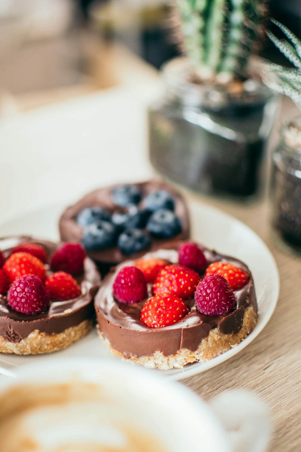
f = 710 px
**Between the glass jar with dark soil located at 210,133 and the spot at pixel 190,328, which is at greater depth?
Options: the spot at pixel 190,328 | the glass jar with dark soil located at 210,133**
the glass jar with dark soil located at 210,133

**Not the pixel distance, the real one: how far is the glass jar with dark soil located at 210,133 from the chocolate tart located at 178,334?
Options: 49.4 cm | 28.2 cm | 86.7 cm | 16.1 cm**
16.1 cm

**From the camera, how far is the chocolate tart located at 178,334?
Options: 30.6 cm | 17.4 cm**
30.6 cm

